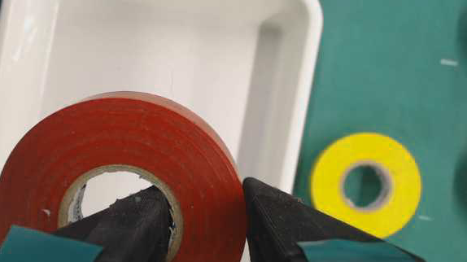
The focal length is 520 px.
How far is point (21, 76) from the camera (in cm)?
38.7
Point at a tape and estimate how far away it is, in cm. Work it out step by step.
Position in the image: (375, 150)
Edge pixels: (318, 157), (418, 203)
Size in pixels = sqrt((418 - 318)^2 + (203 - 157)^2) = 110 px
True size ≈ 7.7 cm
Depth = focal length * true size / size in pixels = 520 * 7.7 / 110 = 36.4 cm
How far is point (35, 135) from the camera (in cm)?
14.1
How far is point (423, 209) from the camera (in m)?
0.384
